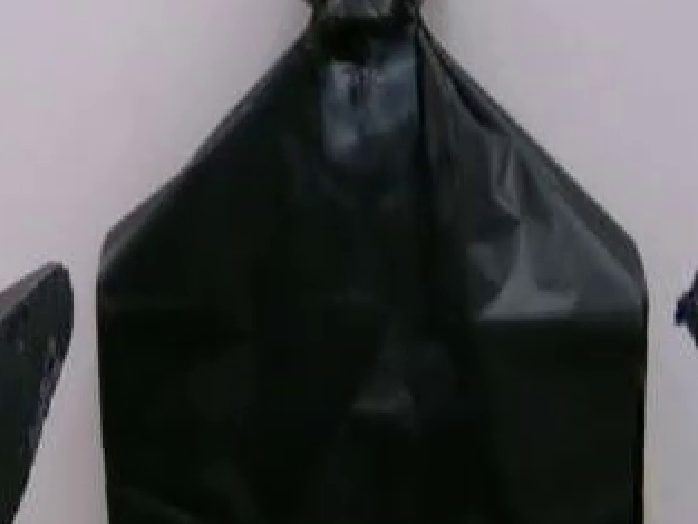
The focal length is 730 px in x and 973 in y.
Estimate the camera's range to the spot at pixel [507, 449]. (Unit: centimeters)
around 38.3 centimeters

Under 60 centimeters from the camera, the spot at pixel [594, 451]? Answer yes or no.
yes

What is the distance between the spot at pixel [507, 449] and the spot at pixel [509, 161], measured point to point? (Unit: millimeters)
around 112 millimeters

